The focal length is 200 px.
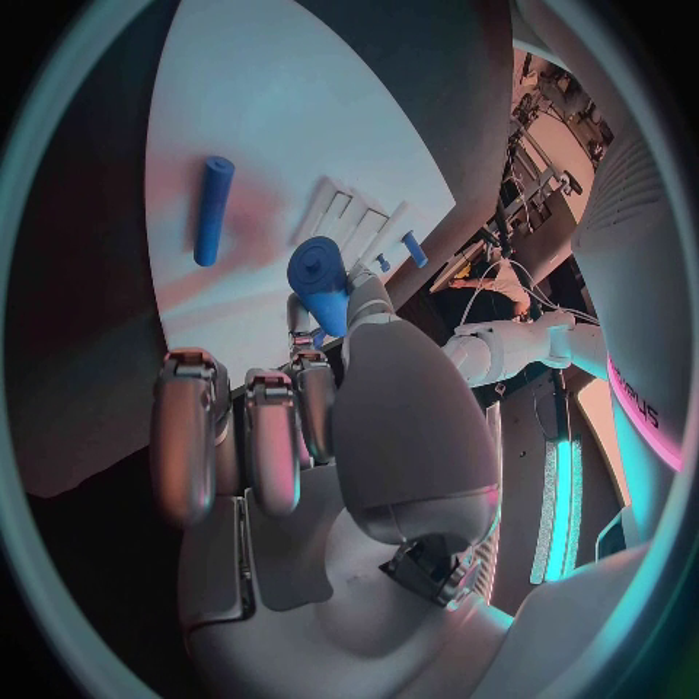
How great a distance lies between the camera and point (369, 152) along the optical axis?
117 mm

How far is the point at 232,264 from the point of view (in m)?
0.126

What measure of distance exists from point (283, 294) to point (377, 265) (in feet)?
0.492

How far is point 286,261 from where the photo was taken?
0.164m

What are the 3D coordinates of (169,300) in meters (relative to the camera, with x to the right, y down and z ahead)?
(-0.124, -0.027, 0.105)

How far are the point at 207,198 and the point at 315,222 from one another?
8.2 cm

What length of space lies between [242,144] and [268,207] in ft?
0.136

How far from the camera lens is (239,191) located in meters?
0.088

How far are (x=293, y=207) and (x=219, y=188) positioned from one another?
0.208 feet

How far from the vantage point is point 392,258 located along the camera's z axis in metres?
0.297

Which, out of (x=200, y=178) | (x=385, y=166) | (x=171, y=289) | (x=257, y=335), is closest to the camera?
(x=200, y=178)

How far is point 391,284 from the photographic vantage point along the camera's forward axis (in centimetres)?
44.1

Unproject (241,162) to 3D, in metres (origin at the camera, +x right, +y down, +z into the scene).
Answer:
(-0.054, -0.078, 0.076)

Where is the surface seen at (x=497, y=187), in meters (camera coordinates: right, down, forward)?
(0.364, -0.308, 0.319)

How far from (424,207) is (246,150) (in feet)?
0.772

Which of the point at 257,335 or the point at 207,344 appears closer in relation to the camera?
the point at 207,344

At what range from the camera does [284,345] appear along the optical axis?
320mm

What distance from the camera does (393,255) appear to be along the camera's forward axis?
291 millimetres

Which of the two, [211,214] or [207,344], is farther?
[207,344]

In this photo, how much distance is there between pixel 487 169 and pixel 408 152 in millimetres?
242

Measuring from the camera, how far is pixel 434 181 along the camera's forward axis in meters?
0.191

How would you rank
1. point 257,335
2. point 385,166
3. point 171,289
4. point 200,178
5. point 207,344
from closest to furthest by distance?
point 200,178, point 171,289, point 385,166, point 207,344, point 257,335

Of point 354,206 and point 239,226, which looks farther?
point 354,206
